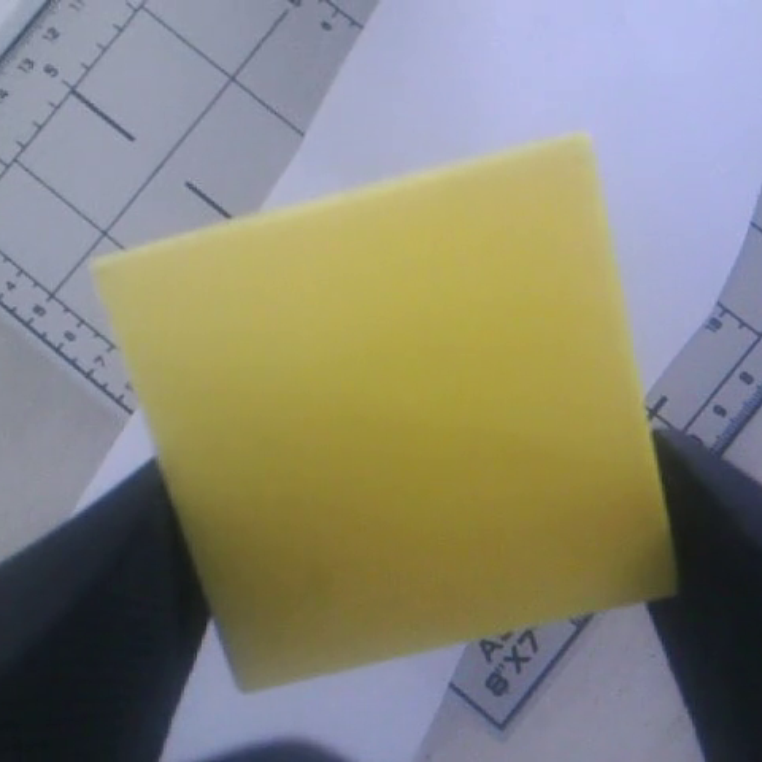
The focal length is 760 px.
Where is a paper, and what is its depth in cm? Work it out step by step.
Position in the image: (386, 377)
Edges: (164, 469), (633, 362)
Size in pixels = √((633 - 164)² + (469 - 362)²) = 481 px
Real size ≈ 6.4 cm
Distance = focal length · real size / size in pixels = 760 · 6.4 / 481 = 10.1 cm
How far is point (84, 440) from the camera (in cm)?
22.6
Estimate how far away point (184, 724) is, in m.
0.093
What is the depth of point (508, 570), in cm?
10.4
